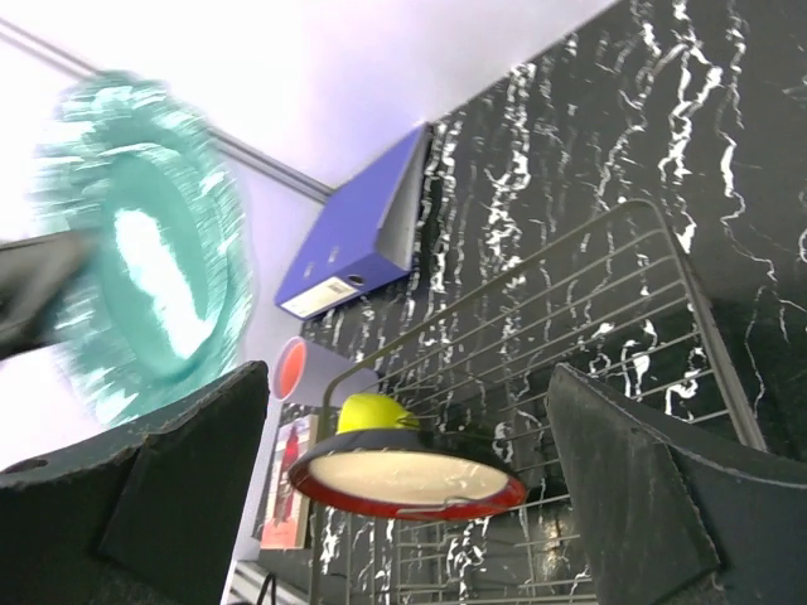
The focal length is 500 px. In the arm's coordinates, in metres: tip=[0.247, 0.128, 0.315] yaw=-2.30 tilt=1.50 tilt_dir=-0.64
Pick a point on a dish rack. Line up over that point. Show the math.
Dish rack: pixel (618, 309)
Where the gripper would land: (774, 506)
Gap right in the picture ≈ -0.059 m
Gap up in the picture ≈ 0.178 m
Picture right, in the arm's axes = (cos(yaw), sin(yaw)) = (cos(-2.30), sin(-2.30)) = (-0.666, -0.746)
Picture up, in the arm's axes = (-sin(yaw), cos(yaw)) = (0.746, -0.666)
Move = gap right × picture right + gap up × picture up = -0.059 × (-0.666, -0.746) + 0.178 × (0.746, -0.666) = (0.172, -0.075) m
Target = tip + move = (0.247, 0.128) + (0.172, -0.075) = (0.419, 0.053) m
Length of the move = √(0.172² + (-0.075)²) = 0.188 m
Lined up to begin with (within 0.02 m)? 0.188 ≥ 0.02, so no
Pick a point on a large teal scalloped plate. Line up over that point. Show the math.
Large teal scalloped plate: pixel (133, 173)
Where the gripper would land: (774, 506)
Gap right in the picture ≈ -0.123 m
Gap up in the picture ≈ 0.138 m
Picture right, in the arm's axes = (cos(yaw), sin(yaw)) = (cos(-2.30), sin(-2.30)) = (-0.666, -0.746)
Picture up, in the arm's axes = (-sin(yaw), cos(yaw)) = (0.746, -0.666)
Move = gap right × picture right + gap up × picture up = -0.123 × (-0.666, -0.746) + 0.138 × (0.746, -0.666) = (0.185, 0.000) m
Target = tip + move = (0.247, 0.128) + (0.185, 0.000) = (0.432, 0.128) m
Length of the move = √(0.185² + 0.000²) = 0.185 m
Lined up to begin with (within 0.02 m)? 0.185 ≥ 0.02, so no
